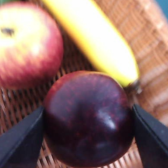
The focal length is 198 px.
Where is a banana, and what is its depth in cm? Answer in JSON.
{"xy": [77, 14], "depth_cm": 17.5}
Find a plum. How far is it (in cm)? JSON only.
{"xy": [86, 124], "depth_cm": 9.8}
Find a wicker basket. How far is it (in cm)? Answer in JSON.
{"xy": [164, 59], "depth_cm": 15.9}
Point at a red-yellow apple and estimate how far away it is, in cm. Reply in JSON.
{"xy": [16, 44], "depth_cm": 13.9}
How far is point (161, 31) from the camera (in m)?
0.159
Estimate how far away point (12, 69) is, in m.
0.139
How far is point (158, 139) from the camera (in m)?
0.083
